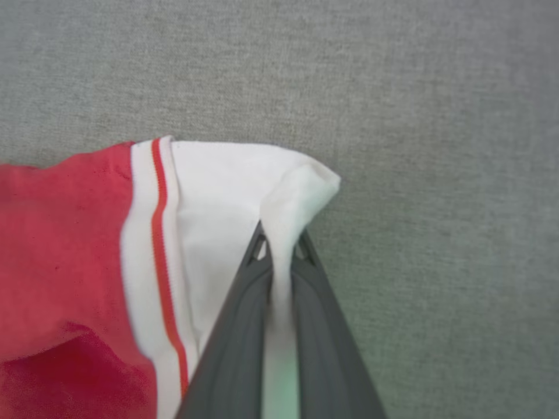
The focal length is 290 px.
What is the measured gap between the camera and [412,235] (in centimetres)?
11.1

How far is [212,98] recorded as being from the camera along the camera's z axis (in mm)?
124

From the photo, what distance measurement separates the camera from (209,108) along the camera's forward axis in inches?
4.86

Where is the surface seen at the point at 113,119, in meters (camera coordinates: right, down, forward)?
(-0.076, -0.041, 0.128)

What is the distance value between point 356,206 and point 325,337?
6.4 centimetres

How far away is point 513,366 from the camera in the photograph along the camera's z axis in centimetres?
10.5

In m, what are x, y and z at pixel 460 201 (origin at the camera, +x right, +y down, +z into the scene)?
(0.071, -0.003, 0.110)

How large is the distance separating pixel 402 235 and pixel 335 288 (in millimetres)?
33

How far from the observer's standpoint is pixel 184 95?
0.411 ft

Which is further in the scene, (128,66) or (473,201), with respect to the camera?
(128,66)

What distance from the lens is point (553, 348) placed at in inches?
4.09

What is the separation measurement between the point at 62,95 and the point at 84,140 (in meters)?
0.028

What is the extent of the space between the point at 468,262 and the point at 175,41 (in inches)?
6.18

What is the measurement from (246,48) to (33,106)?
4.33 inches

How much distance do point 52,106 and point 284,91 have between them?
11.3cm

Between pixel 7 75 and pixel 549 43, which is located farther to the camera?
pixel 7 75

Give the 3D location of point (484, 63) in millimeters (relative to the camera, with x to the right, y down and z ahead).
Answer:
(84, -60, 113)

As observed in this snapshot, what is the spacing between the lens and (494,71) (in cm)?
11.3

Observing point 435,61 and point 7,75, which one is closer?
point 435,61

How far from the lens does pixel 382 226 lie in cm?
11.3

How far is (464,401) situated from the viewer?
0.349 ft
